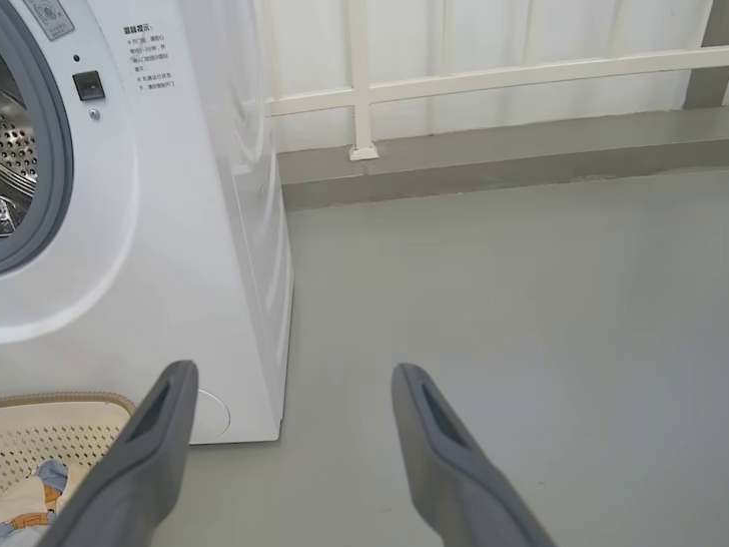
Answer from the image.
Say how much deeper the white railing near [537, 72] sits than the point at [232, 251].
A. 252 cm
B. 458 cm
C. 76 cm
D. 138 cm
=> C. 76 cm
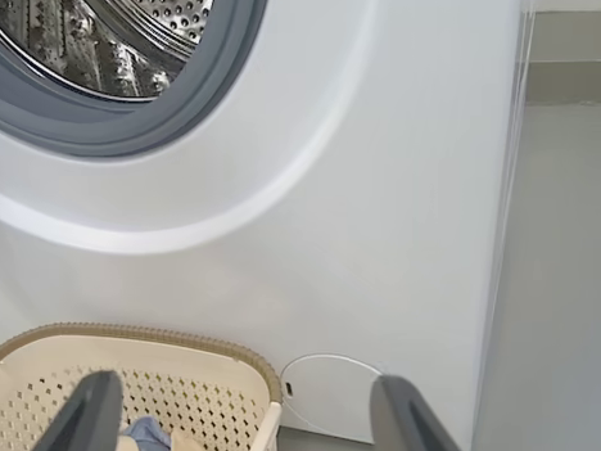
Say how much deeper the point at [159, 153] sits than the point at [475, 121].
A. 19 cm
B. 3 cm
C. 5 cm
D. 10 cm
=> D. 10 cm
